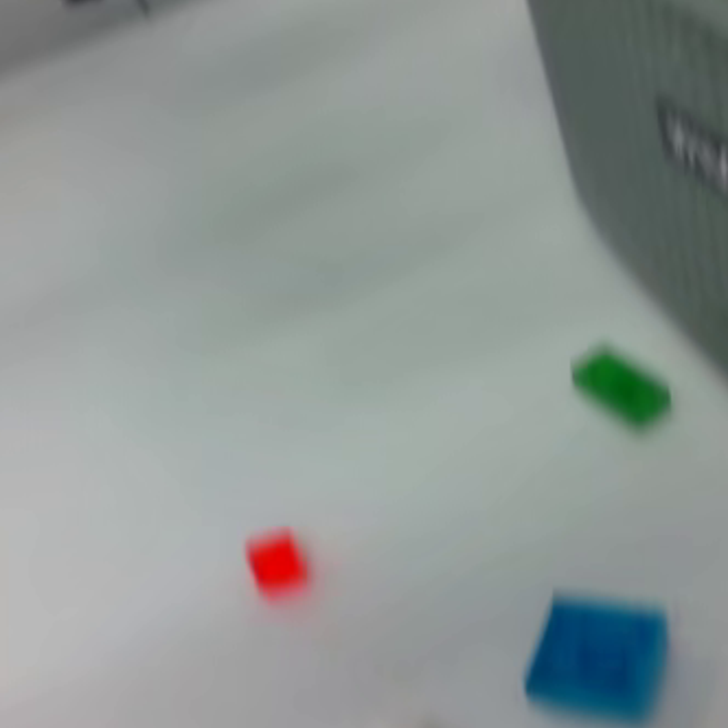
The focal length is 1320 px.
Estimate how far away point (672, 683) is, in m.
0.347
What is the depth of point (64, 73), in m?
0.759
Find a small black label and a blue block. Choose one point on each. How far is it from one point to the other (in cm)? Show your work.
Small black label: at (709, 158), depth: about 34.5 cm
Blue block: at (601, 652), depth: about 34.7 cm
Gap in the image plane: about 13.1 cm
Depth gap = 34.7 - 34.5 = 0.2 cm
Distance = sqrt(gap in the image plane^2 + depth gap^2) = sqrt(13.1^2 + 0.2^2) = 13.1 cm
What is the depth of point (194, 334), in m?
0.527
